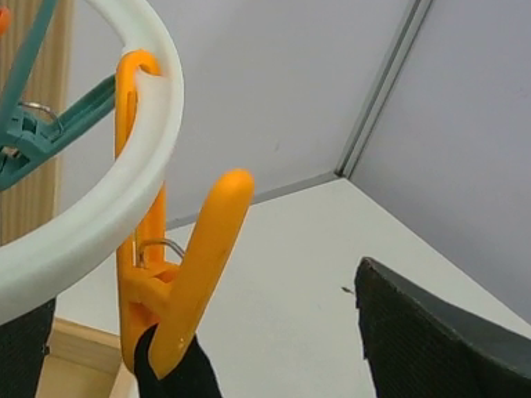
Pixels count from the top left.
How far to the side of the end effector does the orange clip located at (185, 292) lie? Use a full sentence. Answer: Measured sideways from the fingers, the position of the orange clip located at (185, 292) is 0.3 cm to the left.
